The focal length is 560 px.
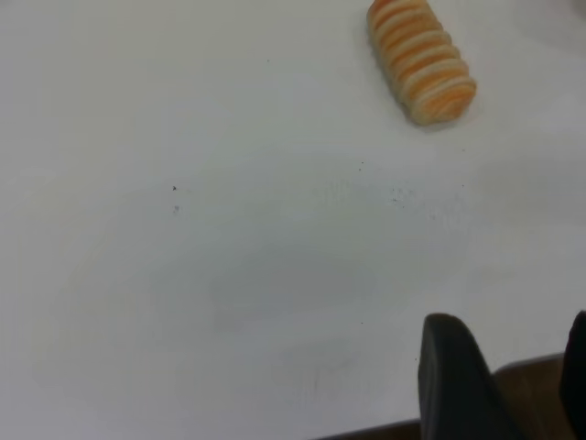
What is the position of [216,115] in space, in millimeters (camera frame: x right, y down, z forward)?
(-79, -107, 537)

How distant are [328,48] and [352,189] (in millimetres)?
167

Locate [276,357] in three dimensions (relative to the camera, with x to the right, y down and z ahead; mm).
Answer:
(-18, 98, 424)

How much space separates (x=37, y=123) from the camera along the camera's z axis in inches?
21.62

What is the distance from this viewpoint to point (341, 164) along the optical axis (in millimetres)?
499

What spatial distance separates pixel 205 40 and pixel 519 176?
33.6 cm

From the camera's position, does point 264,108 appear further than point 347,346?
Yes

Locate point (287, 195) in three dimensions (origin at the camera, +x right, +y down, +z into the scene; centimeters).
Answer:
(-1.1, -2.7, 48.9)

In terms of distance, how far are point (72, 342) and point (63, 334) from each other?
0.011 meters

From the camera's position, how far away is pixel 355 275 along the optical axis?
0.449 metres

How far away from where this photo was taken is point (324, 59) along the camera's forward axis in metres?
0.558

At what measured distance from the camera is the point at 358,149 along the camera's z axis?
1.655 feet

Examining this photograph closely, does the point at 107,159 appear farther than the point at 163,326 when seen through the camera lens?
Yes

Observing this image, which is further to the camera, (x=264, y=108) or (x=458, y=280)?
(x=264, y=108)

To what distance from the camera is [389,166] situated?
1.621 feet

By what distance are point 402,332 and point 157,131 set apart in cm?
29.2

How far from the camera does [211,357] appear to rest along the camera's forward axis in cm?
42.8

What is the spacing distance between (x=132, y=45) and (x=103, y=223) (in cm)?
20.8

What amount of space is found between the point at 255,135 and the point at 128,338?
21.2cm

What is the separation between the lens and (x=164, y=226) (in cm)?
48.5

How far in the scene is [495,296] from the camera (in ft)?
1.414
